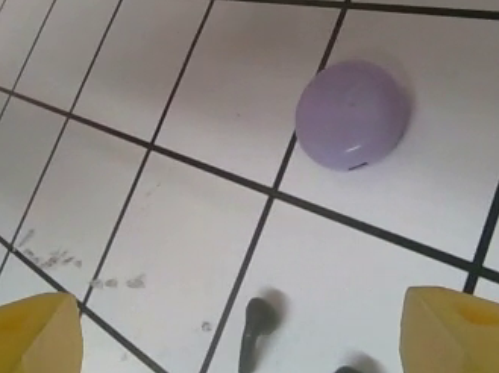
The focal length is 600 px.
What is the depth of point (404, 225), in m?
0.238
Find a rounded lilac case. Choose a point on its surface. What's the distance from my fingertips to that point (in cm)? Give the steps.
Where the fingertips would meet: at (240, 321), depth: about 9.3 cm
Rounded lilac case: at (352, 115), depth: about 24.8 cm
Forward = object depth - fingertip depth = 24.8 - 9.3 = 15.5 cm
Right of the fingertips: about 5.0 cm
Down from the fingertips: about -2.8 cm
Straight-line distance = sqrt(forward^2 + right^2 + down^2) = sqrt(15.5^2 + 5.0^2 + (-2.8)^2) = 16.5 cm
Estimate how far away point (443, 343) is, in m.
0.075
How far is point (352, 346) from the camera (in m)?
0.233
